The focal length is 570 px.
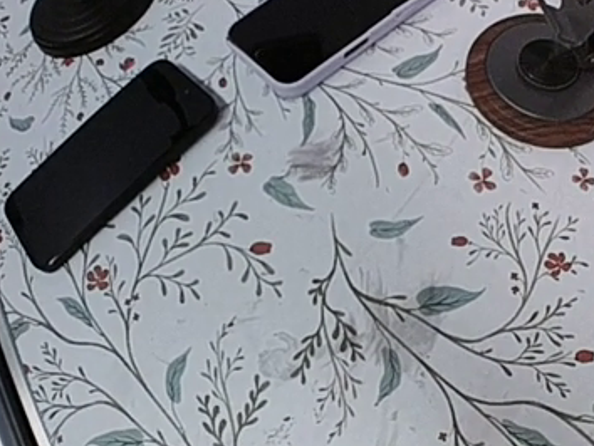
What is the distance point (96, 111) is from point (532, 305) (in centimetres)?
28.3

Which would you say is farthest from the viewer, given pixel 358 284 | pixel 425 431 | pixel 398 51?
pixel 398 51

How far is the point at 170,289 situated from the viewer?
11.68 inches

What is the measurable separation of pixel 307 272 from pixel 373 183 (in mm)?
58

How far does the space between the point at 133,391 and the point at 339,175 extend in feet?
0.513

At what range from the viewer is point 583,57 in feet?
0.909

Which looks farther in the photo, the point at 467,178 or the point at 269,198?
the point at 269,198

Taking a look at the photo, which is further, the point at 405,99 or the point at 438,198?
the point at 405,99

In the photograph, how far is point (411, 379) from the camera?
0.251 m

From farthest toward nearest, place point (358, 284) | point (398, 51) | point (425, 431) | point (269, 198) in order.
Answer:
point (398, 51), point (269, 198), point (358, 284), point (425, 431)

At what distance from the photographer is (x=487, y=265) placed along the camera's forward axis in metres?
0.265

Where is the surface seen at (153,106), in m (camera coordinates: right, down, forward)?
(-0.088, -0.071, 0.338)

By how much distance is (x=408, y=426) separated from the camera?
242 mm

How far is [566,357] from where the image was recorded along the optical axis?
0.781ft

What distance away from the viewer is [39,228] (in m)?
0.325

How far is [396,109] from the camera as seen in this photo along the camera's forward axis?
0.312 metres

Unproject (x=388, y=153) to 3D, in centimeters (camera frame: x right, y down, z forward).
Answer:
(4.9, -3.7, 30.2)

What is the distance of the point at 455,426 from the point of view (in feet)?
0.780

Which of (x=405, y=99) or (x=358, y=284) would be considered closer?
(x=358, y=284)

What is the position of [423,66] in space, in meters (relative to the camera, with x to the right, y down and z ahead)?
(0.074, -0.091, 0.321)

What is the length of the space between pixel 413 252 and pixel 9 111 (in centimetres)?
31.0

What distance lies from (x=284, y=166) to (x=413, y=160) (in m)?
0.070

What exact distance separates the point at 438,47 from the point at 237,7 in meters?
0.143
